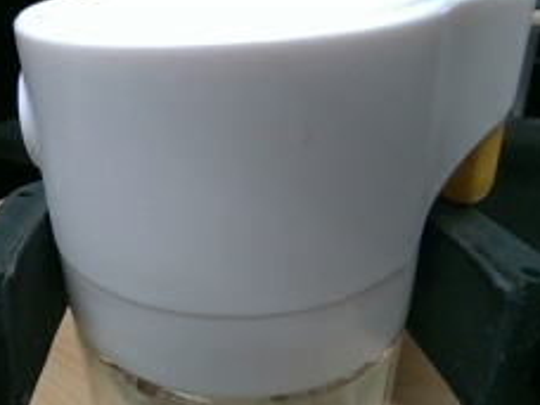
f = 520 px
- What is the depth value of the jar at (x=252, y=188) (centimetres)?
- Depth: 5.8 centimetres.
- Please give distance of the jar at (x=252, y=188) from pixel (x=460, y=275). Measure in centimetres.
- approx 4.0 centimetres
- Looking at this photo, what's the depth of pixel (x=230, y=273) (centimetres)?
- It's about 6.3 centimetres away.
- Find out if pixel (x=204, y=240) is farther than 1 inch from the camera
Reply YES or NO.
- YES
